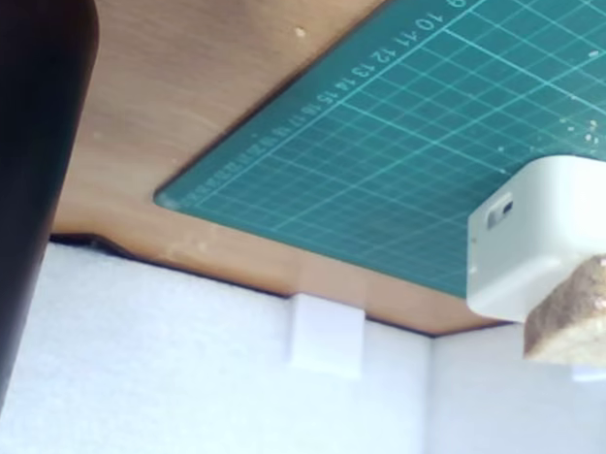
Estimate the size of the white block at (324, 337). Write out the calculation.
Real size: about 6.4 cm
Opposite edges: (323, 372), (327, 300)
Apparent size = sqrt((327 - 323)^2 + (372 - 300)^2) = 72 px
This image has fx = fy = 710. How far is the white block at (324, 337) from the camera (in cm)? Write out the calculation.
Distance from the camera = focal length * real size / apparent size = 710 * 6.4 / 72 = 63.1 cm
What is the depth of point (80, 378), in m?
0.538
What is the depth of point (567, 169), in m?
0.356
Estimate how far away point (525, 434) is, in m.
0.593
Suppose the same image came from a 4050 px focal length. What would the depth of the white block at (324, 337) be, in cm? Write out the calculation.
Distance from the camera = focal length * real size / apparent size = 4050 * 6.4 / 72 = 360.0 cm
